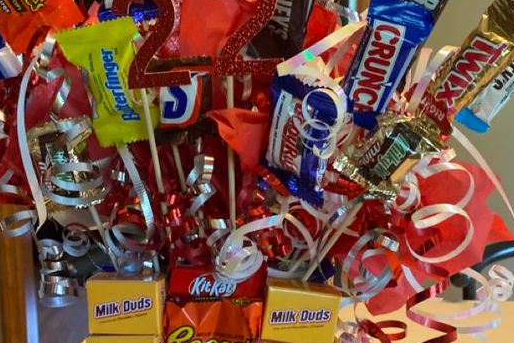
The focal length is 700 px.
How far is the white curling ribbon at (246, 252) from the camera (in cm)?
54.1
